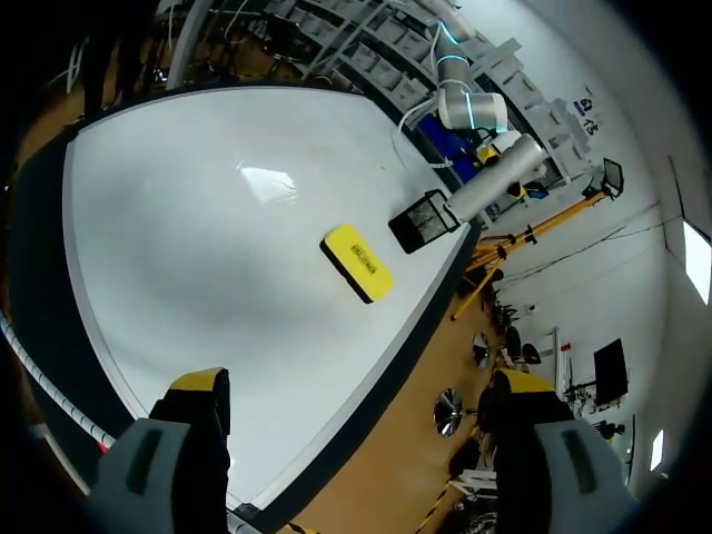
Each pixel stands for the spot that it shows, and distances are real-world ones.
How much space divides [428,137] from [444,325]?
1522 mm

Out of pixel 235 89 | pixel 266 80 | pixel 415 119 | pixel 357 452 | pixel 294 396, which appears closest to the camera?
pixel 294 396

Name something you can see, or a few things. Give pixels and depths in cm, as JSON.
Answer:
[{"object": "eraser", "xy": [358, 264], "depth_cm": 31.1}]

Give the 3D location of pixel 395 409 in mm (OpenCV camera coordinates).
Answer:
(193, 793, 1179)

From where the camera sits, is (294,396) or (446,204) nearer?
(294,396)

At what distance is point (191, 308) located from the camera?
0.186 metres

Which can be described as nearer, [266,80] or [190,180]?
[190,180]

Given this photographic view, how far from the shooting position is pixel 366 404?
262 mm

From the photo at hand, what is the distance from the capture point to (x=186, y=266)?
0.195m

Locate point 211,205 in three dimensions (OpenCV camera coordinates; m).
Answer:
(-0.182, -0.082, 0.235)

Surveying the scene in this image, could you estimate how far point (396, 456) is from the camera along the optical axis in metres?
1.043

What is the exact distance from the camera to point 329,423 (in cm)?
22.4

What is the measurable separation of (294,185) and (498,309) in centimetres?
272.3

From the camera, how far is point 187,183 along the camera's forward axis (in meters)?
0.220

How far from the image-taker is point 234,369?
0.625ft

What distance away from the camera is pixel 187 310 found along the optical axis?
182 millimetres

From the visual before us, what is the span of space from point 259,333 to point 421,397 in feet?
4.628
